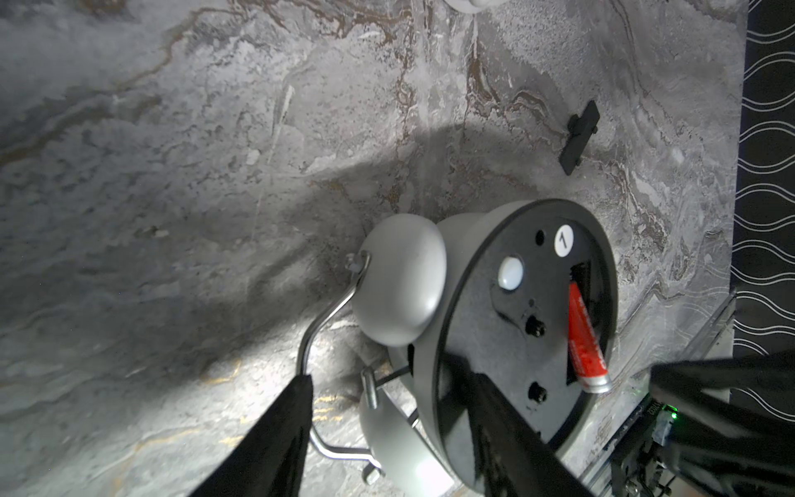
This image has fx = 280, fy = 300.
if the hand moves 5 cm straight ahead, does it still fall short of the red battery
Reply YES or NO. NO
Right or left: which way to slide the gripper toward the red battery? Right
